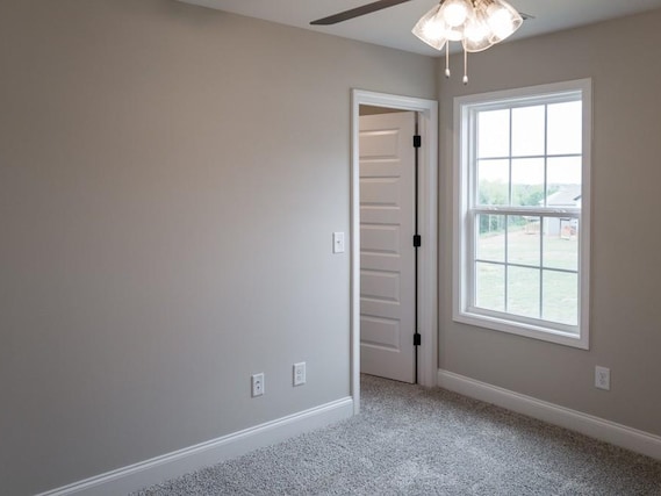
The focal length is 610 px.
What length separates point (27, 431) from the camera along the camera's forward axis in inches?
103

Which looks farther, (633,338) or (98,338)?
(633,338)

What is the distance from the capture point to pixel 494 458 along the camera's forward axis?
3.28 meters

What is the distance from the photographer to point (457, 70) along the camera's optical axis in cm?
412

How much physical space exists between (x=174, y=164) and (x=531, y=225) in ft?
7.23

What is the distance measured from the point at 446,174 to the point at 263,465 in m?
2.26

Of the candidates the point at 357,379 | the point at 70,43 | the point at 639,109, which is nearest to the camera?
the point at 70,43

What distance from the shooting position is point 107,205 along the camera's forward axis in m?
2.79

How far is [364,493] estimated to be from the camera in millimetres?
2927

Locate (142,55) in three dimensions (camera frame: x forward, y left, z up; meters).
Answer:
(2.86, 0.88, 0.90)

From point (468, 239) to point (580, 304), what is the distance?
0.91m

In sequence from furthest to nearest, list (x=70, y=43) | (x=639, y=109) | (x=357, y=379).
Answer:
(x=357, y=379)
(x=639, y=109)
(x=70, y=43)

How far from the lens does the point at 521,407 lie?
12.8 ft

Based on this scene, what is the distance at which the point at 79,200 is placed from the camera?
2706mm

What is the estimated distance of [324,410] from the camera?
12.3ft

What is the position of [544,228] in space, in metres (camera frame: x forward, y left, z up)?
(3.77, -1.31, 0.12)

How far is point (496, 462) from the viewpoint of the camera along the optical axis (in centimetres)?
323

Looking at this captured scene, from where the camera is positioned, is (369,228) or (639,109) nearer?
(639,109)

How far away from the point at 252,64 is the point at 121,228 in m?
1.13

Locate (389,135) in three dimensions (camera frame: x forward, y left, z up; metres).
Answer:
(4.39, -0.42, 0.81)

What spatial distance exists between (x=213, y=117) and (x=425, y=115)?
67.0 inches

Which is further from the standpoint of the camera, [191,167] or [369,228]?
[369,228]

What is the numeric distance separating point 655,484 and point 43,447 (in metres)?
2.86
